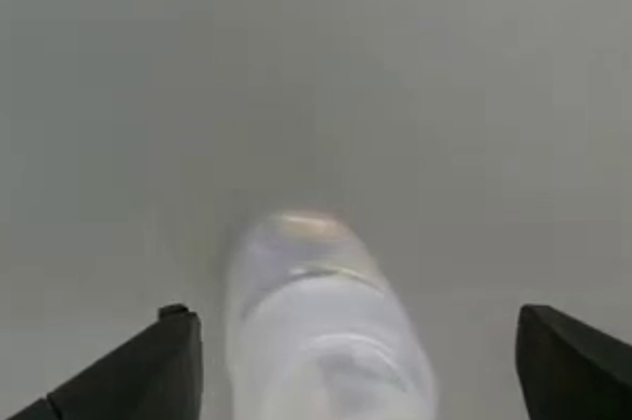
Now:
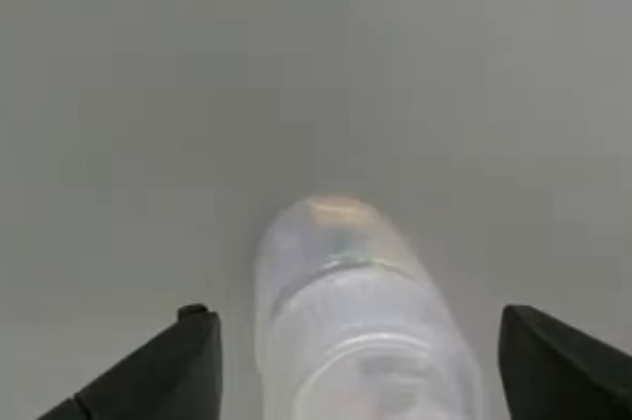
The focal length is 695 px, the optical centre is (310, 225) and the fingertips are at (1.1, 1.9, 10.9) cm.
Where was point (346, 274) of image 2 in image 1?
[312, 281]
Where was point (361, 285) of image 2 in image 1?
[326, 291]
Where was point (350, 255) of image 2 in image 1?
[317, 264]
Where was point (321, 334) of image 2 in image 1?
[288, 335]
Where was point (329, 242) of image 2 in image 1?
[298, 252]
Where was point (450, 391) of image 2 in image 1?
[406, 389]
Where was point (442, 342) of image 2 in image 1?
[399, 343]
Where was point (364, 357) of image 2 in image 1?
[327, 357]
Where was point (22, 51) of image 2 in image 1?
[11, 64]
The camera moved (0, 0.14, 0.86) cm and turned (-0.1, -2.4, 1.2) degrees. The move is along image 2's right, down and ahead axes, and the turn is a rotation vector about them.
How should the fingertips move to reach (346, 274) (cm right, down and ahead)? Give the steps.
In image 1: (312, 281)
Lens distortion: small
Corrected for the turn = (312, 281) rotated by (0.1, 2.4, -1.2) degrees = (342, 279)
Parallax in y = 279 - 274 = 5 px, too small to triangulate
Depth by eye ≈ 10.7 cm
Right of the camera = (x - centre x) · depth / focal length = (346 - 310) · 10.7 / 695 = 0.6 cm
Down from the camera = (y - centre y) · depth / focal length = (274 - 225) · 10.7 / 695 = 0.8 cm
Offset = (right, down, depth) - fingertips = (0.6, 0.8, 10.7) - (1.1, 1.9, 10.9) = (-0.5, -1.1, -0.2) cm
Between the fingers? maybe
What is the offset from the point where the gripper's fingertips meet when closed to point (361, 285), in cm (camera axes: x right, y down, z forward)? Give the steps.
In image 1: (326, 291)
Lens distortion: small
Corrected for the turn = (326, 291) rotated by (0.1, 2.4, -1.2) degrees = (357, 289)
Parallax in x = 357 - 361 = -4 px, too small to triangulate
Depth by eye ≈ 10.3 cm
Right of the camera = (x - centre x) · depth / focal length = (361 - 310) · 10.3 / 695 = 0.8 cm
Down from the camera = (y - centre y) · depth / focal length = (285 - 225) · 10.3 / 695 = 0.9 cm
Offset = (right, down, depth) - fingertips = (0.8, 0.9, 10.3) - (1.1, 1.9, 10.9) = (-0.3, -1.0, -0.6) cm
Between the fingers? maybe
